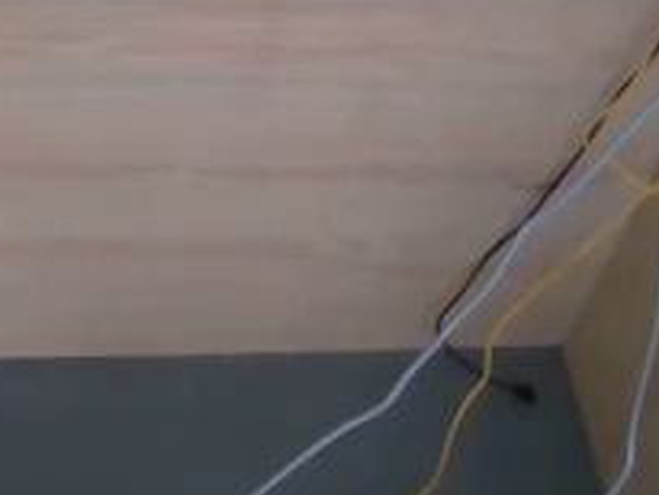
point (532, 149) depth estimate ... 108 cm.
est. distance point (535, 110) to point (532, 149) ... 5 cm.
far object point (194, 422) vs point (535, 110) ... Point (194, 422).
